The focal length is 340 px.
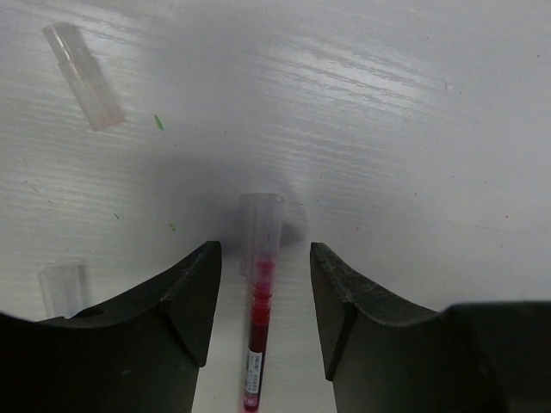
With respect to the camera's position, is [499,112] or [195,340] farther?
[499,112]

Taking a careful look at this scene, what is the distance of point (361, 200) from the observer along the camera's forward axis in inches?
6.17

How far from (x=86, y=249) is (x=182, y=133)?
6.3cm

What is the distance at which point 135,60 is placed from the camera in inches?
4.52

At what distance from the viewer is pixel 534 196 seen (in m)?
0.179

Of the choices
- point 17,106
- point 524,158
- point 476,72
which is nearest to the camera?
point 17,106

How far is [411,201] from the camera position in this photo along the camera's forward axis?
0.536ft

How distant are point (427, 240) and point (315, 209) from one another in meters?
0.067

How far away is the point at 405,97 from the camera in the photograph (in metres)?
0.141

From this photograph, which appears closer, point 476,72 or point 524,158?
point 476,72

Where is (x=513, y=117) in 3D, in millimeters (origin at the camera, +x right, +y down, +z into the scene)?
(111, -44, 157)

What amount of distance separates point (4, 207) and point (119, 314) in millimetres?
89

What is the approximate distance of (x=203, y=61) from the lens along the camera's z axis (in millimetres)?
119

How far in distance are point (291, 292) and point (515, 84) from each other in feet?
0.464

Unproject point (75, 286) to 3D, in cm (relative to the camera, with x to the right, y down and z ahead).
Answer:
(-8.7, 3.2, 14.3)

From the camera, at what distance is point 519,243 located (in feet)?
0.627

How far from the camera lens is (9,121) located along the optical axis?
0.373 ft

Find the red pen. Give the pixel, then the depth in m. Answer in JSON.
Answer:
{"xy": [256, 344], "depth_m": 0.171}
